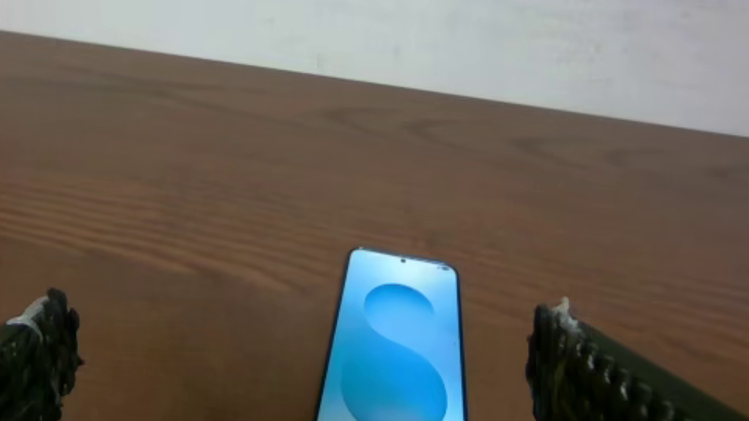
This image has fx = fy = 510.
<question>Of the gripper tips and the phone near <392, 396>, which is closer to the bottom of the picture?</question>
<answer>the phone near <392, 396></answer>
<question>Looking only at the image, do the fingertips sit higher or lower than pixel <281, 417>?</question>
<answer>higher</answer>
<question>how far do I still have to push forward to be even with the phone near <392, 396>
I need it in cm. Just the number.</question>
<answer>10.8</answer>
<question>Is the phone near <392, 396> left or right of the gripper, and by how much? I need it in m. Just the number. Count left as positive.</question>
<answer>-0.044</answer>
